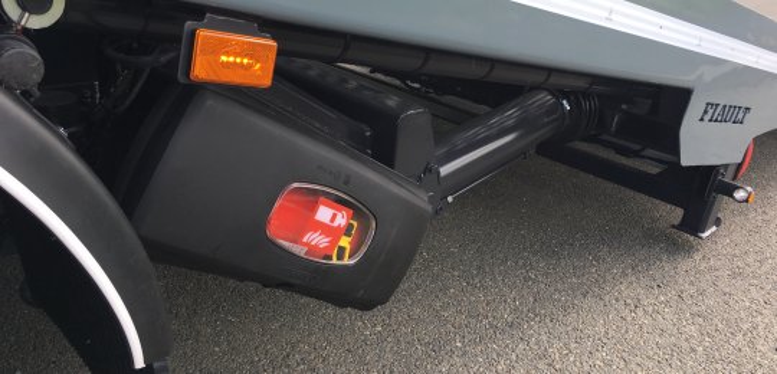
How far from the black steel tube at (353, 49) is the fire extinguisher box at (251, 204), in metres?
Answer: 0.30 m
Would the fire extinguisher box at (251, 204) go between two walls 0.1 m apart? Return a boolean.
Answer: false
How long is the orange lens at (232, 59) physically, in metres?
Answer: 0.10 m
